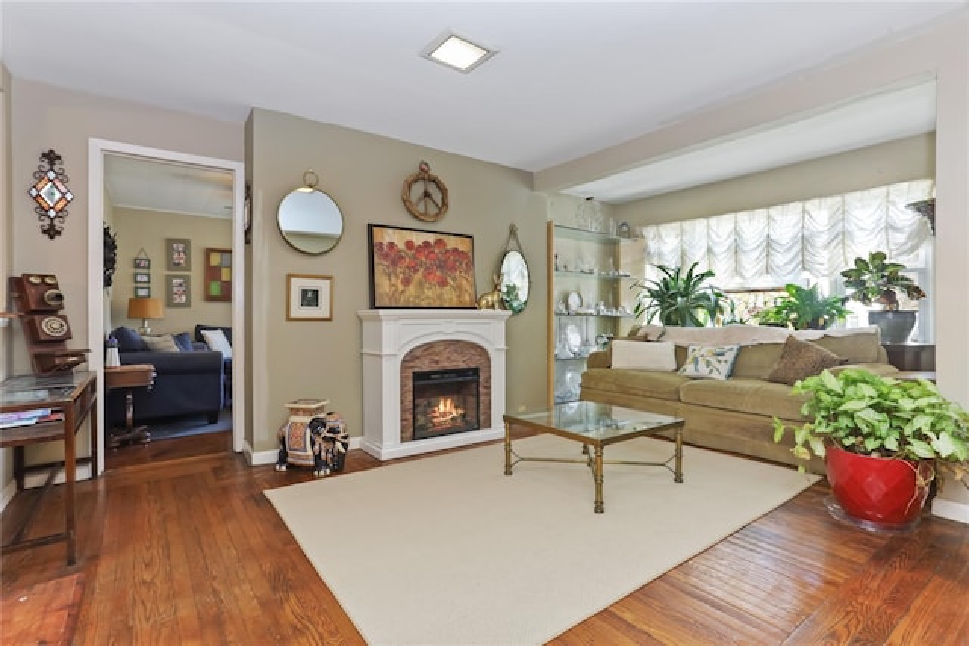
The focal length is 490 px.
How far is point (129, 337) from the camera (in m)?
4.938
